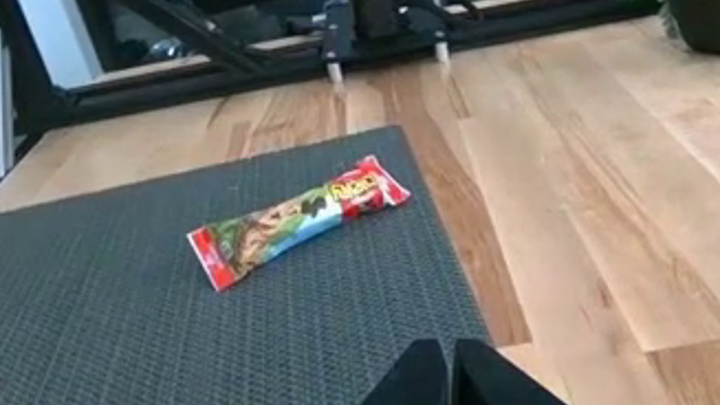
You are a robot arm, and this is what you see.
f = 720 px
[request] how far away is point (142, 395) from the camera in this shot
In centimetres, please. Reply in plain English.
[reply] Seen from the camera, point (142, 395) lies at a depth of 34.4 centimetres.
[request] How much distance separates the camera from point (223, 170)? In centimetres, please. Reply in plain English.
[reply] The depth of point (223, 170) is 57.0 centimetres.
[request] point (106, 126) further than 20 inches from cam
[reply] yep
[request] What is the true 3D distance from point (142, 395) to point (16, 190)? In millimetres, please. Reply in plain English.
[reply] The actual distance between point (142, 395) and point (16, 190) is close to 351 millimetres.
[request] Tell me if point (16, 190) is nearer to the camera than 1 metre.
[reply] yep
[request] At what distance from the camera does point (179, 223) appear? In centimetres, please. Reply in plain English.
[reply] Point (179, 223) is at a depth of 50.2 centimetres.
